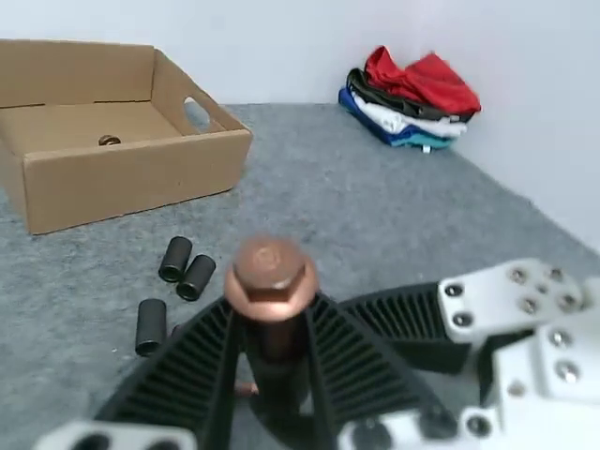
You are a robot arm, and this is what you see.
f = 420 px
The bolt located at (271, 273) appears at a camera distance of 9.7 centimeters.
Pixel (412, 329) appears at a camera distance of 14.0 centimeters.
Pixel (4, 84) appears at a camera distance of 39.7 centimeters.
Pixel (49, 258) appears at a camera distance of 30.2 centimeters.
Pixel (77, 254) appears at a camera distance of 31.1 centimeters.
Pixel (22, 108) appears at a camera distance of 41.8 centimeters.
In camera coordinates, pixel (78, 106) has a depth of 45.2 centimeters.
